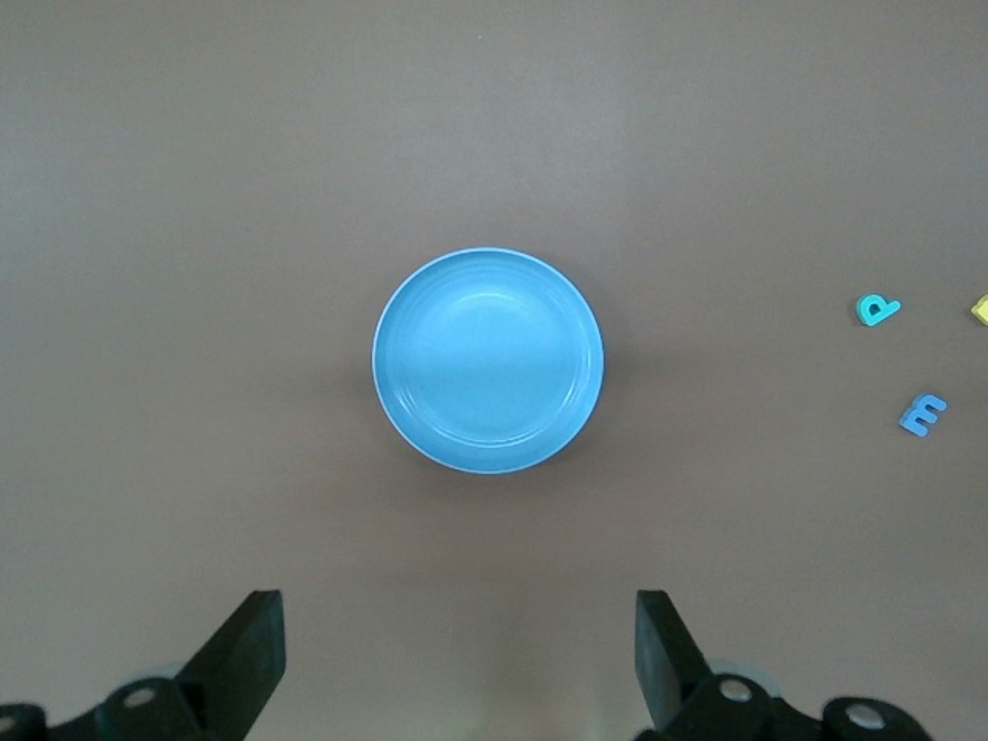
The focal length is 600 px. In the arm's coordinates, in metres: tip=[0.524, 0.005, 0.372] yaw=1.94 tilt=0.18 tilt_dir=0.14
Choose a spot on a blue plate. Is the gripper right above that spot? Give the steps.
Blue plate: at (488, 348)
Where the gripper would land: (503, 338)
Offset right in the image ≈ -0.014 m
Offset up in the image ≈ -0.009 m
Image right, in the arm's axes = (cos(yaw), sin(yaw)) = (cos(1.94), sin(1.94)) = (-0.361, 0.933)
Image up, in the arm's axes = (-sin(yaw), cos(yaw)) = (-0.933, -0.361)
Move = offset right * image right + offset up * image up = -0.014 * (-0.361, 0.933) + (-0.009) * (-0.933, -0.361) = (0.013, -0.010) m
New position = tip + move = (0.524, 0.005) + (0.013, -0.010) = (0.537, -0.005) m
Distance to move = sqrt(0.013^2 + (-0.010)^2) = 0.016 m
Lined up (within 0.02 m)? 0.016 < 0.02, so yes
